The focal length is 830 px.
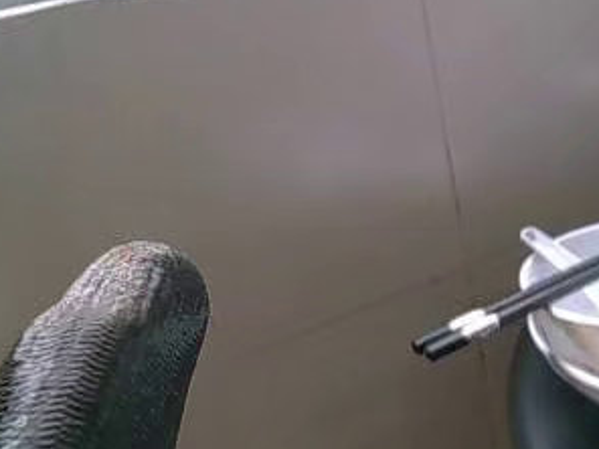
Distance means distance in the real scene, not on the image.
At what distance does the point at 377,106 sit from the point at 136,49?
0.16 m

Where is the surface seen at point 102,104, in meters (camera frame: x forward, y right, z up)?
(0.464, -0.109, 0.067)

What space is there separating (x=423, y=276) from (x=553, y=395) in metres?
0.17

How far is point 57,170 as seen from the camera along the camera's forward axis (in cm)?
46.1

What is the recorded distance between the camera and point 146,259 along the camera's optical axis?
93 millimetres

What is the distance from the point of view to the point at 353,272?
0.56m

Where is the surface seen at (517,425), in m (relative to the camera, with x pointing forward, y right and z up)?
(0.418, 0.113, -0.104)

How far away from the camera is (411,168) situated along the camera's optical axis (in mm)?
557

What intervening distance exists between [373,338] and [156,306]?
0.50 m

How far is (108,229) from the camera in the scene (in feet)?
1.57

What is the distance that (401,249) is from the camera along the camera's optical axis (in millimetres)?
567

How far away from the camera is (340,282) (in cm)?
55.2

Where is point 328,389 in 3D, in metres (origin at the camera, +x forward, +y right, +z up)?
(0.567, 0.021, -0.114)

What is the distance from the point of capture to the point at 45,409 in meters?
0.07

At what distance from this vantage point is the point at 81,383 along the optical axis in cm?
7.0

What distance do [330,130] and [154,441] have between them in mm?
450
